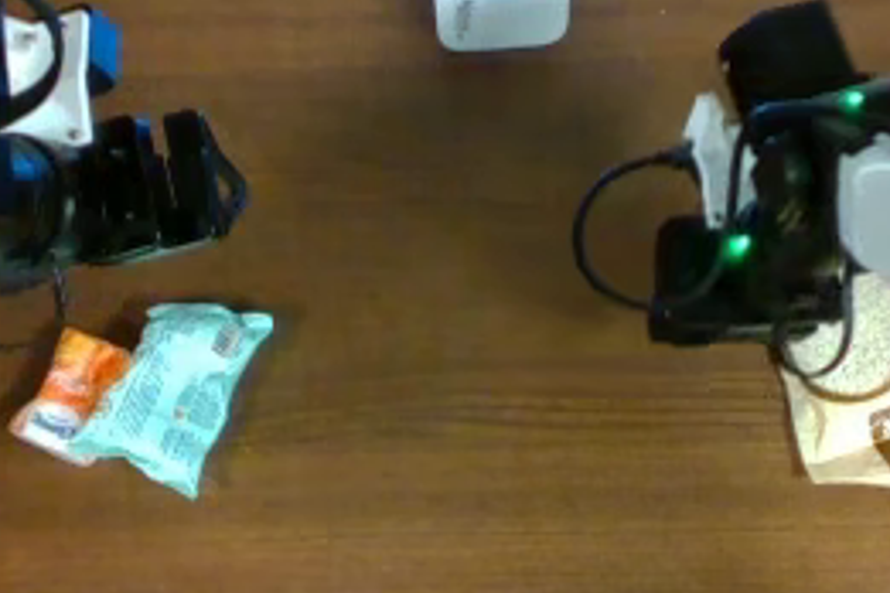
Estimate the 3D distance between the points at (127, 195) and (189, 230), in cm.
3.4
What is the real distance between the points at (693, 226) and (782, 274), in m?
0.07
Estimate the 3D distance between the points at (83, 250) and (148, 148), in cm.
5.9
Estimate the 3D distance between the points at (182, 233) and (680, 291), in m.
0.26
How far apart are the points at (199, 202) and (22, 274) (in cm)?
9.8
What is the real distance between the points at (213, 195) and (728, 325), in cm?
28.2
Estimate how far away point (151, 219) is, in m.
0.75
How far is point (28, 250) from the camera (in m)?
0.72
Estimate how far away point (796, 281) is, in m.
0.80
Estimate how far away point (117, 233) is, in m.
0.76
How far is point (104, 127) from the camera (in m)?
0.76
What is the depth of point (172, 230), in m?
0.76
